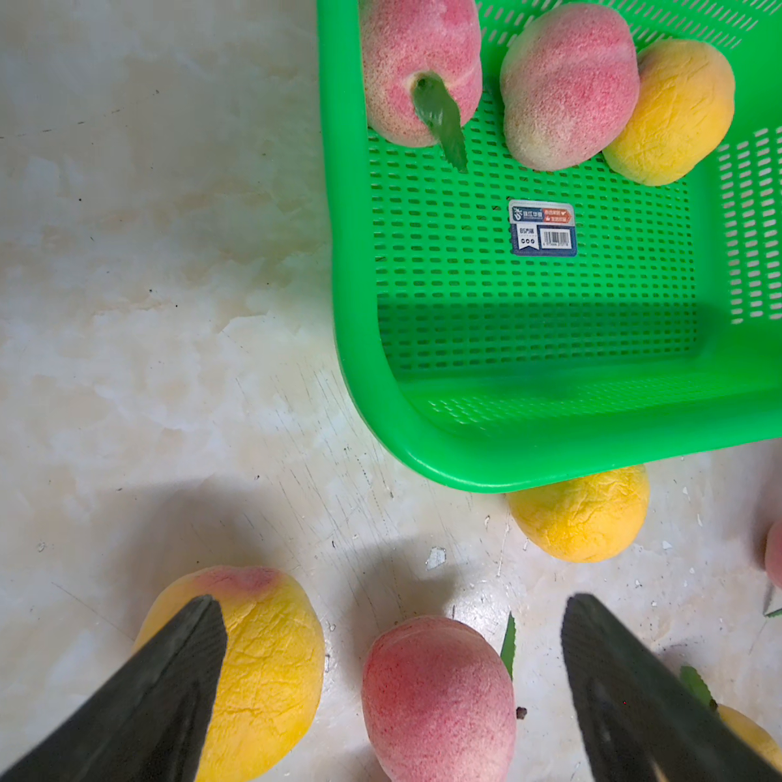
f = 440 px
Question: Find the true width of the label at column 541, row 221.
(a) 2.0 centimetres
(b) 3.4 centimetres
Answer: b

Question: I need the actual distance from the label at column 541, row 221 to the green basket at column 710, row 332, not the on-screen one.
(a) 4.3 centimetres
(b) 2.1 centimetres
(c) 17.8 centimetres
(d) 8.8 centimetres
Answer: c

